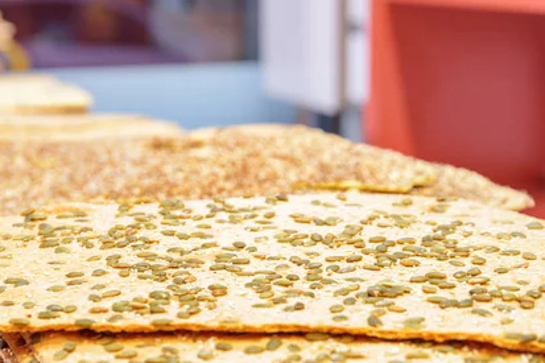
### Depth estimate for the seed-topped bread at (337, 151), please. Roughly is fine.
127 centimeters

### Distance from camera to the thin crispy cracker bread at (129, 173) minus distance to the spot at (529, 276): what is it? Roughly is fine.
29 centimeters

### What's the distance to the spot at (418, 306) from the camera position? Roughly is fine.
92 centimeters

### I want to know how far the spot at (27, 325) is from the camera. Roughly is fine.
90 centimeters

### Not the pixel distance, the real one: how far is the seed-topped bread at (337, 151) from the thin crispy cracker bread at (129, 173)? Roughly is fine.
16 centimeters

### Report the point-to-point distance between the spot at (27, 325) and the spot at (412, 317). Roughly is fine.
21 centimeters

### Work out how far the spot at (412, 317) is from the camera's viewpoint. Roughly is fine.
90 centimeters

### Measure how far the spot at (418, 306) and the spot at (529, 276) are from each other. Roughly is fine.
8 centimeters

